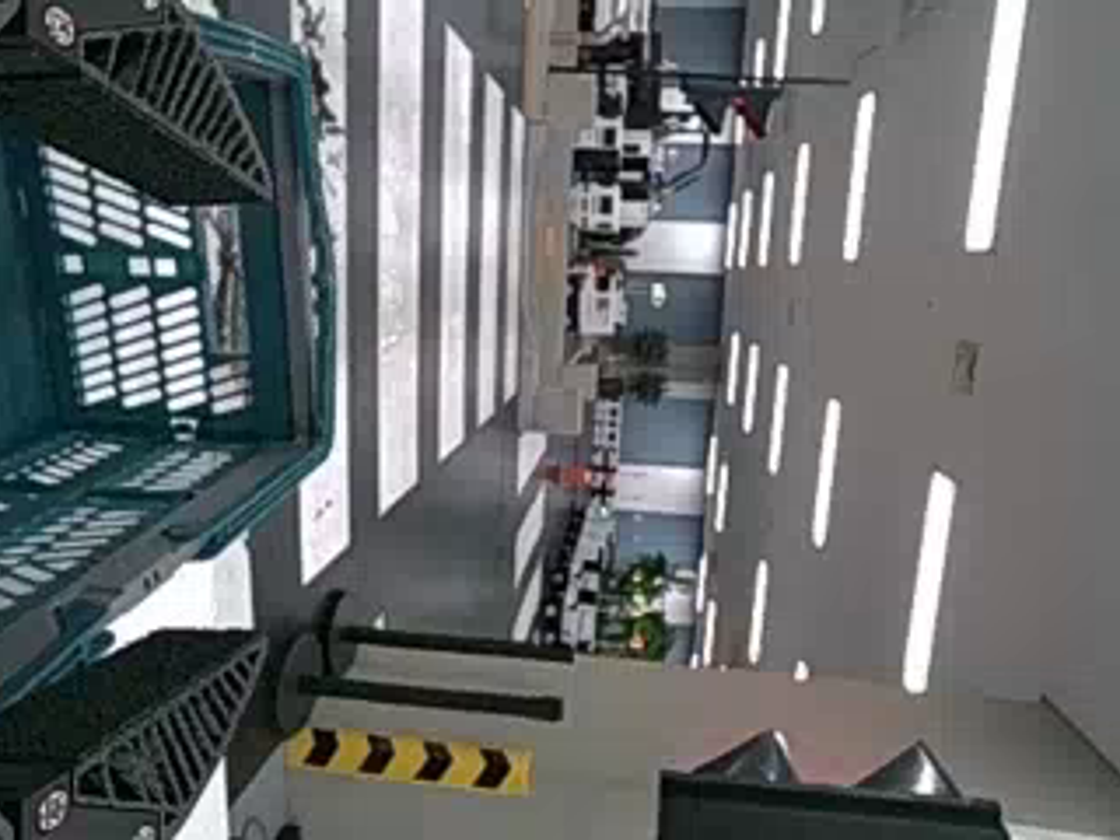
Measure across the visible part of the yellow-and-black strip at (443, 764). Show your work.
True size ≈ 79.9 cm
Edges: (288, 745), (531, 775)
Apparent size = √((531 − 288)² + (775 − 745)²) = 245 px
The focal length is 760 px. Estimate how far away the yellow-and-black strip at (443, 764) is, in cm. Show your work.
Depth = focal length × true size ÷ apparent size = 760 × 79.9 ÷ 245 = 247.9 cm
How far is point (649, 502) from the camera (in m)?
13.903
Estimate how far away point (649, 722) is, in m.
2.660
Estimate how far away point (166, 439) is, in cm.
40.8
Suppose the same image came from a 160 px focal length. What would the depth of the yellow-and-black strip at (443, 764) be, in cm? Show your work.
Depth = focal length × true size ÷ apparent size = 160 × 79.9 ÷ 245 = 52.2 cm
